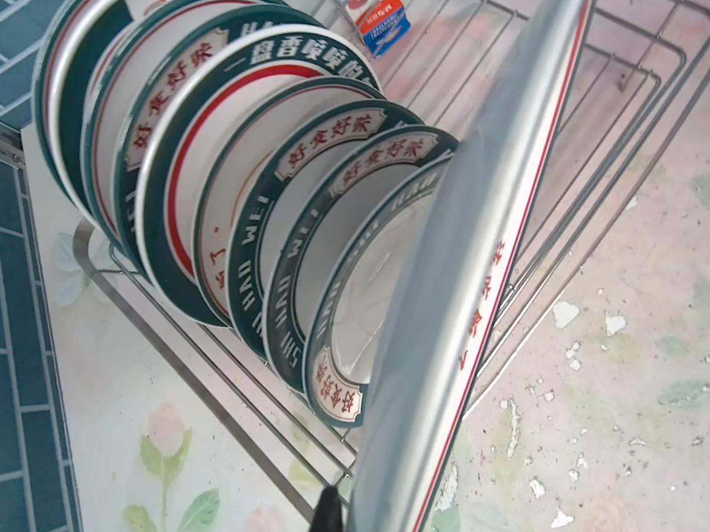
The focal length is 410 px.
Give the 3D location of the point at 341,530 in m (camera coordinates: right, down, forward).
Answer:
(-0.002, 0.045, 0.075)

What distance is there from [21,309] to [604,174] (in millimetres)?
639

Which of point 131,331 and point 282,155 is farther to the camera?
point 131,331

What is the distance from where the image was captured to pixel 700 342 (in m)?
0.304

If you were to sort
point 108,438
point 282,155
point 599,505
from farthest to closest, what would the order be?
point 108,438
point 599,505
point 282,155

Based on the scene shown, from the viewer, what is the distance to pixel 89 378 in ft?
1.400

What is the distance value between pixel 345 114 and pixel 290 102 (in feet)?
0.114

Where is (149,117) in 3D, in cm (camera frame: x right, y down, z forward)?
(-11.2, -7.5, 22.0)

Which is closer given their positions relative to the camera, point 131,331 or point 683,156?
point 683,156

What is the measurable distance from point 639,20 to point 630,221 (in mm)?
172

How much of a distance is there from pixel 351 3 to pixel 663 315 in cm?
38.8

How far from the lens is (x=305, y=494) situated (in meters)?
0.350

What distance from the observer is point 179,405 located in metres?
0.395

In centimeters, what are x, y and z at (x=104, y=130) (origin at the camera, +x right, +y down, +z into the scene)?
(-14.5, -7.3, 23.4)

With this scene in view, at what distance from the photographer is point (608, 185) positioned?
1.110 feet

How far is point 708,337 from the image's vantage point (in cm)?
30.4

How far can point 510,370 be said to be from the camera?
331 mm

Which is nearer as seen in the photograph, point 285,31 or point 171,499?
point 285,31

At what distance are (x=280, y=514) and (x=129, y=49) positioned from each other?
1.127ft

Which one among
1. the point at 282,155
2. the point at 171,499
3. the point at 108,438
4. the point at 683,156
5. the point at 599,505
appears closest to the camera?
the point at 282,155

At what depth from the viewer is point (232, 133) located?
229 millimetres

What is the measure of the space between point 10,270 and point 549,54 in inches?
24.60

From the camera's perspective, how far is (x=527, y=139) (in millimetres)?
75
